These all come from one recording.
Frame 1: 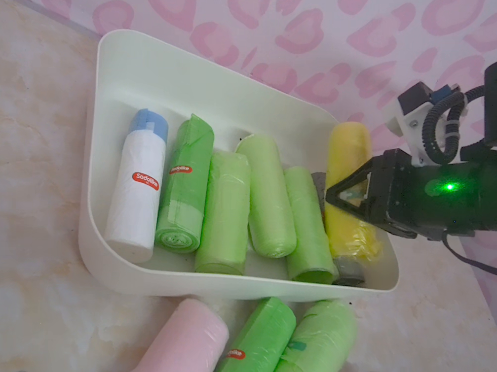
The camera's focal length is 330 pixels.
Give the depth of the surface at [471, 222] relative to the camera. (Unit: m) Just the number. 0.289
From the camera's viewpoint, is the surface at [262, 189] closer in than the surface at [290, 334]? no
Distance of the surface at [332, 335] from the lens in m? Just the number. 0.337
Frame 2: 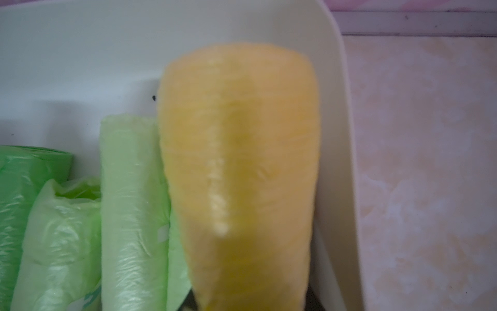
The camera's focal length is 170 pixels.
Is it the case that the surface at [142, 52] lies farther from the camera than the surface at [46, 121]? no
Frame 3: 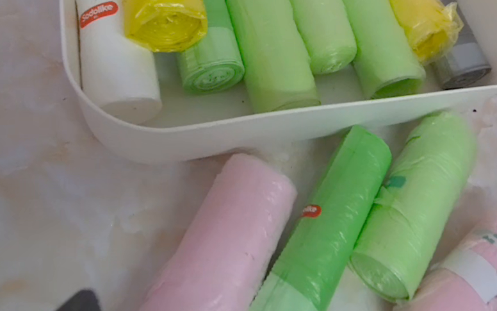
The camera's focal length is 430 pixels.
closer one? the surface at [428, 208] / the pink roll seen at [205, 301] pink roll seen at [205, 301]
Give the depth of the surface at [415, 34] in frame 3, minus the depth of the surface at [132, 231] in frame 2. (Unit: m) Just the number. 0.237
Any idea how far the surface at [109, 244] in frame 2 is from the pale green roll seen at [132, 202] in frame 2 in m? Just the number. 0.029
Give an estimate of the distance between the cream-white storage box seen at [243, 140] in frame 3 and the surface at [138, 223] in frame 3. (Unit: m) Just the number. 0.080
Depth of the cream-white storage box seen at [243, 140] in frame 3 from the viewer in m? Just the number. 0.285
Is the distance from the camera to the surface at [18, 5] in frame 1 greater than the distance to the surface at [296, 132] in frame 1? no
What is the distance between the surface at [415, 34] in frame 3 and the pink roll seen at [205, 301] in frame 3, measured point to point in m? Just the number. 0.249
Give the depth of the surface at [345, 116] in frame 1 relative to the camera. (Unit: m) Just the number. 0.607
